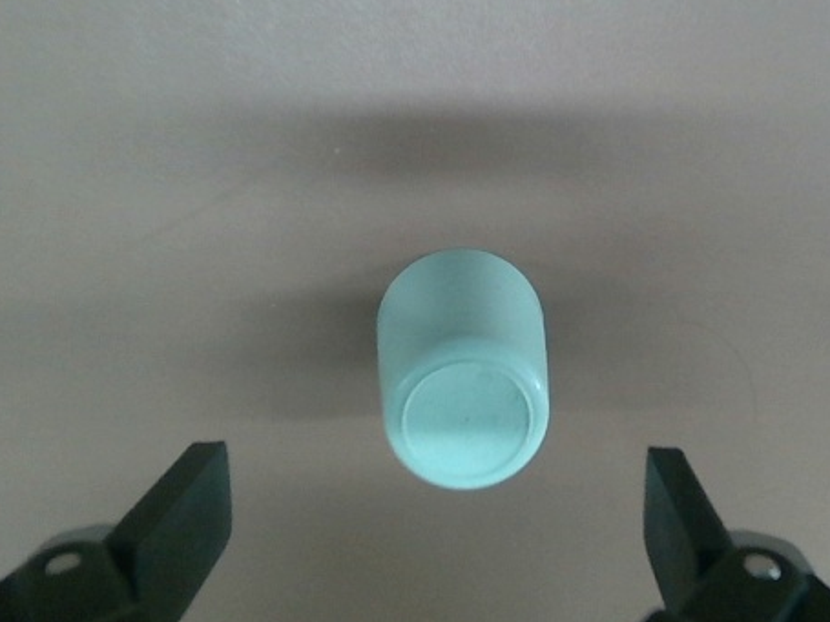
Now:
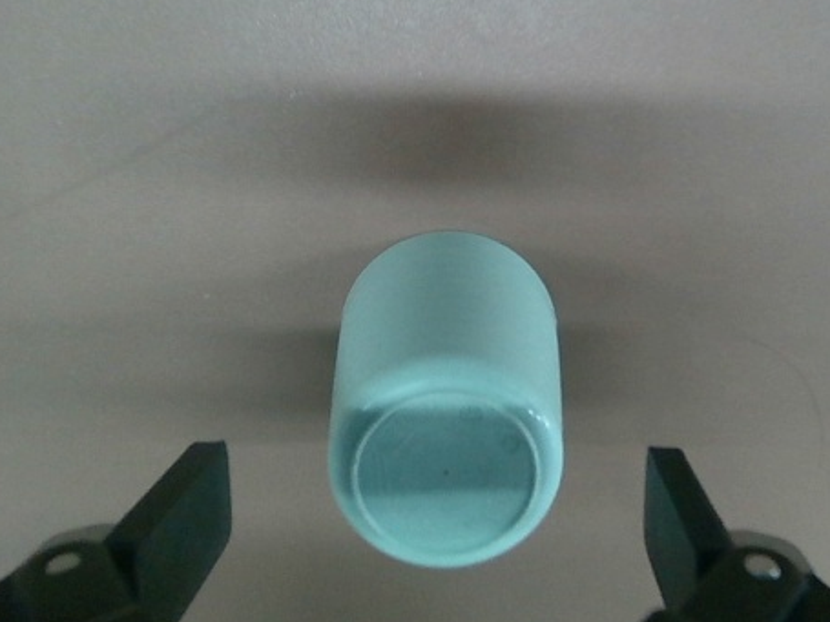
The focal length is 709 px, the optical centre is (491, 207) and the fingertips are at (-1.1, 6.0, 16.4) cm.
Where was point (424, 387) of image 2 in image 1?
[448, 361]
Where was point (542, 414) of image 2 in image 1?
[534, 379]
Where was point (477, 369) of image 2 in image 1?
[486, 347]
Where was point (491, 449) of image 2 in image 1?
[498, 401]
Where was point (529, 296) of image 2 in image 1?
[523, 297]
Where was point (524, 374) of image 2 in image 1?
[520, 352]
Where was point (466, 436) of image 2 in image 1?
[480, 393]
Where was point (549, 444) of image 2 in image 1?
[539, 399]
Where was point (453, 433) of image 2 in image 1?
[471, 391]
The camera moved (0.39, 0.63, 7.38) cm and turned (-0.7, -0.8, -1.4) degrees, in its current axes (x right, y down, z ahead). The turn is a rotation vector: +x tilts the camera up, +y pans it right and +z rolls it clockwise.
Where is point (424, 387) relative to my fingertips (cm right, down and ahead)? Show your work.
Match in image 1: (448, 361)
Lens distortion: small
Corrected for the turn = (448, 361) rotated by (0.7, 0.8, 1.4) degrees = (454, 351)
Parallax in y = 351 - 387 = -36 px
Pixels from centre = 351 - 207 = 144 px
Depth = (focal length * move down - pixels from centre * move ahead) / parallax = (709 * 0.63 - 144 * 7.38) / (-36) = (446.67 - 1062.72) / (-36) = -616.05 / (-36) = 17.1 cm
Right of the camera = (x - centre x) * depth / focal length = (424 - 491) * 17.1 / 709 = -1.6 cm
Down from the camera = (y - centre y) * depth / focal length = (387 - 207) * 17.1 / 709 = 4.3 cm
From the fingertips = (right, down, depth) - fingertips = (-1.6, 4.3, 17.1) - (-1.1, 6.0, 16.4) = (-0.5, -1.7, 0.7) cm
If I closed now, would that point be between the fingertips? maybe
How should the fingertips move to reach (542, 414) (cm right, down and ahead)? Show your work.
Match in image 1: (534, 379)
Lens distortion: small
Corrected for the turn = (534, 379) rotated by (0.7, 0.8, 1.4) degrees = (540, 371)
Parallax in y = 371 - 414 = -43 px
Pixels from centre = 371 - 207 = 164 px
Depth = (focal length * move down - pixels from centre * move ahead) / parallax = (709 * 0.63 - 164 * 7.38) / (-43) = (446.67 - 1210.32) / (-43) = -763.65 / (-43) = 17.8 cm
Right of the camera = (x - centre x) * depth / focal length = (542 - 491) * 17.8 / 709 = 1.3 cm
Down from the camera = (y - centre y) * depth / focal length = (414 - 207) * 17.8 / 709 = 5.2 cm
From the fingertips = (right, down, depth) - fingertips = (1.3, 5.2, 17.8) - (-1.1, 6.0, 16.4) = (2.4, -0.8, 1.4) cm
If I closed now, would that point be between the fingertips? maybe
